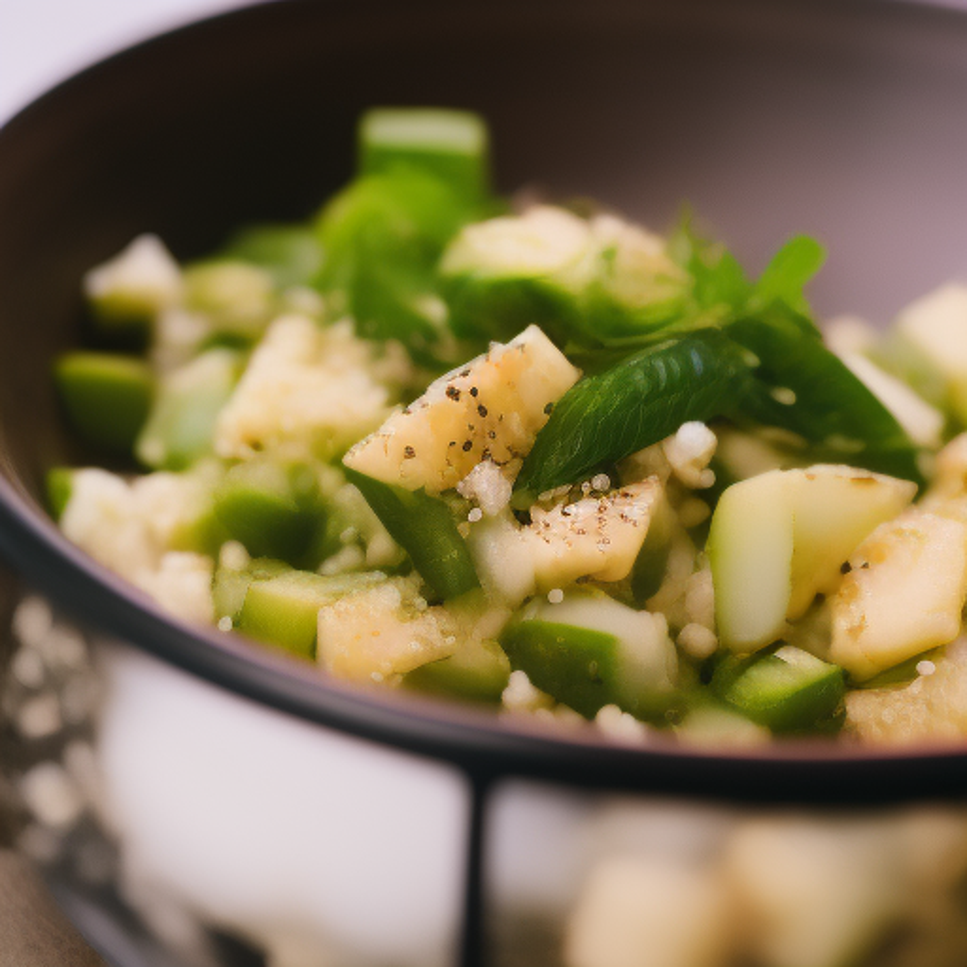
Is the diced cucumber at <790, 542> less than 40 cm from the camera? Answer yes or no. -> yes
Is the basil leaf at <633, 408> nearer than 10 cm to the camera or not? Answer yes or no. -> no
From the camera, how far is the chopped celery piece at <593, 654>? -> around 17.5 cm
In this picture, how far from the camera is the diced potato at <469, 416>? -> around 18.2 cm
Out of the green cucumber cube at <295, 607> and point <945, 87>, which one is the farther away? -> point <945, 87>
